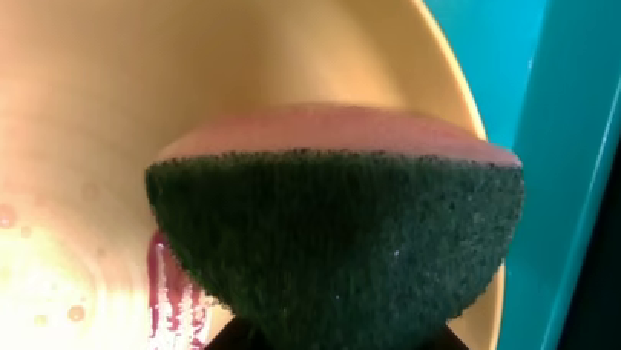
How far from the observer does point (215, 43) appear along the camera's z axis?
0.092 metres

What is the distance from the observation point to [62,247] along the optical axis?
101mm

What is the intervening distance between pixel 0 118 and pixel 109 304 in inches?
1.64

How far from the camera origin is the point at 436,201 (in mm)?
69

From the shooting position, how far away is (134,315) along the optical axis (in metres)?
0.106

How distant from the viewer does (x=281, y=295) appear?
0.072 metres

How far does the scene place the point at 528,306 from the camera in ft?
0.368

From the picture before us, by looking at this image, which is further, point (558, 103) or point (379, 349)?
point (558, 103)

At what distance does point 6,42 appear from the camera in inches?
3.53

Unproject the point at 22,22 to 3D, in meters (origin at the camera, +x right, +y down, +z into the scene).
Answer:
(-0.051, -0.027, 0.089)

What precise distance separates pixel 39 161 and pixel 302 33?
0.055 m

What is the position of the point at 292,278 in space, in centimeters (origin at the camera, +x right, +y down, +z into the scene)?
(-0.2, 1.5, 7.1)

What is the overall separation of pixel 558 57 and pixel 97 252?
0.103 meters

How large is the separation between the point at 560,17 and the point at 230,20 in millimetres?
68

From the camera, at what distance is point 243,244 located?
72 mm

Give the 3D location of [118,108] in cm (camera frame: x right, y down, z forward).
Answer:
(-3.6, -1.3, 9.4)

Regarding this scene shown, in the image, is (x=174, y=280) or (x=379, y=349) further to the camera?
(x=174, y=280)

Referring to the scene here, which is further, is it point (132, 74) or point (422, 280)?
point (132, 74)

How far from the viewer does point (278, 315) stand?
73 millimetres

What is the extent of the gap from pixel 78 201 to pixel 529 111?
0.095 metres
